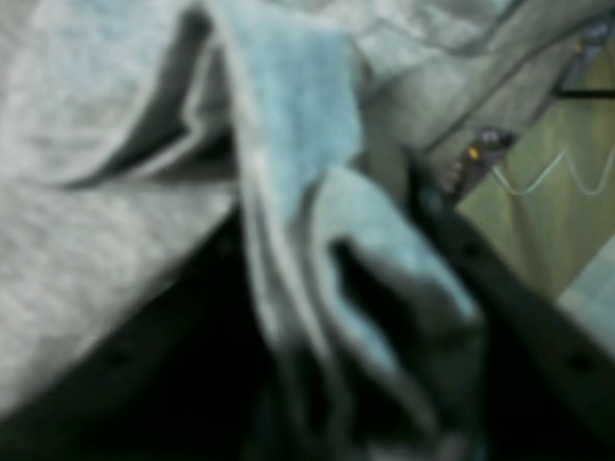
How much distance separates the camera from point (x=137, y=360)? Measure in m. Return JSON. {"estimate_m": 0.07}
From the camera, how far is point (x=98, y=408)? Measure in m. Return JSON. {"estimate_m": 0.06}
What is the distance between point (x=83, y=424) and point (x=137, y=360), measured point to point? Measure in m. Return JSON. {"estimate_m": 0.01}
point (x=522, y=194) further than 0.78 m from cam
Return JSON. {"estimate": true}
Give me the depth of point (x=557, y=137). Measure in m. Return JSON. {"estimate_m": 1.30}
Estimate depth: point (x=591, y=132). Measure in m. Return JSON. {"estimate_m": 1.35}
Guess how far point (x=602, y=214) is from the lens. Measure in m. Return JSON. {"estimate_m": 1.47}
